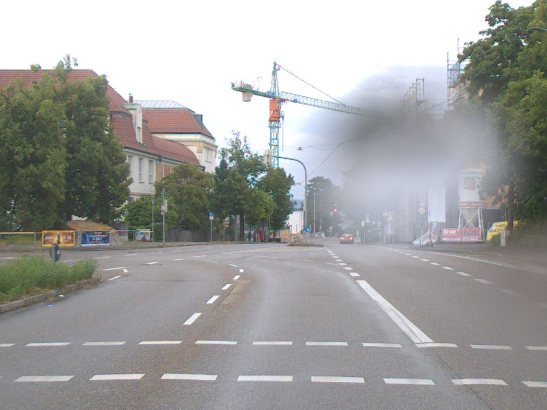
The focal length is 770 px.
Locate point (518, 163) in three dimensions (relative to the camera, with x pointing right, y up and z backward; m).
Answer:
(12.66, 2.06, -39.28)

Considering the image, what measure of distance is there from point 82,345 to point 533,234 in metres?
39.9

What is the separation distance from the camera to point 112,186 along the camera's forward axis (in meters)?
60.2

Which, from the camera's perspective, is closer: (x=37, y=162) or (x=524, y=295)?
(x=524, y=295)

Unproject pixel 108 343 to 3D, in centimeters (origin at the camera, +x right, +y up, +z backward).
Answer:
(-205, -164, -981)

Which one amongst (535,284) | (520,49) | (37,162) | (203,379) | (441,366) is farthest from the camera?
(37,162)

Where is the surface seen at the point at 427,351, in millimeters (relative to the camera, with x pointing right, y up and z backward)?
(1839, -1665, -9123)

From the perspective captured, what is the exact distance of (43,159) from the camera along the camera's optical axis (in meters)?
52.1

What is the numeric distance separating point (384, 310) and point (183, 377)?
6433 mm

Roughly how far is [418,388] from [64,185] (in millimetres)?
50447

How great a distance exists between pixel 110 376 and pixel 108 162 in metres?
53.9

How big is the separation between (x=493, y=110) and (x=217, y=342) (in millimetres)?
37496

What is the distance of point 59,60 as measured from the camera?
2306 inches

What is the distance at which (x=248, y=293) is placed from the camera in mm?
16612

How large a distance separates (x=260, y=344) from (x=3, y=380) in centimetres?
315

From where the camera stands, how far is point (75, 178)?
62.0 meters

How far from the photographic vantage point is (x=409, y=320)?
1190cm

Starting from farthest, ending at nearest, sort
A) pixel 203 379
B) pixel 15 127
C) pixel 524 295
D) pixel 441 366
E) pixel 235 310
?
pixel 15 127, pixel 524 295, pixel 235 310, pixel 441 366, pixel 203 379

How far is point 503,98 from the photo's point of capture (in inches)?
1556

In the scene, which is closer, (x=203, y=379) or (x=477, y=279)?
(x=203, y=379)

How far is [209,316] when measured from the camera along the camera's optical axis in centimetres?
1237

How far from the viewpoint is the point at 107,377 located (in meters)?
7.52

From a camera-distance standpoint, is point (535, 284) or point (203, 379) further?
point (535, 284)
